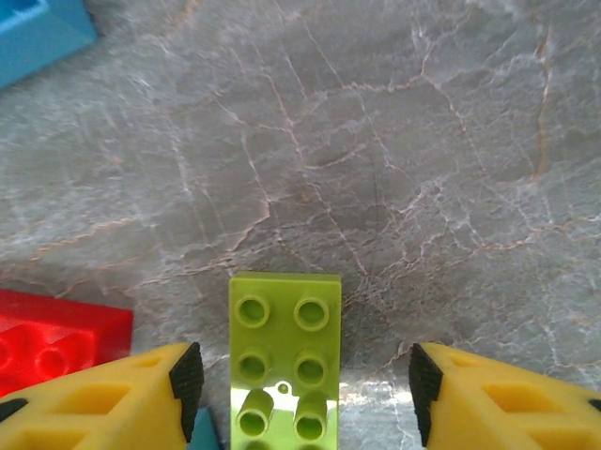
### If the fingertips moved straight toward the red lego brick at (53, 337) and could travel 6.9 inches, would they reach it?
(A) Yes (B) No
A

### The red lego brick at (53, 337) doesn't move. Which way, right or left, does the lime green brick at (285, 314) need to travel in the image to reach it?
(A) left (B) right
A

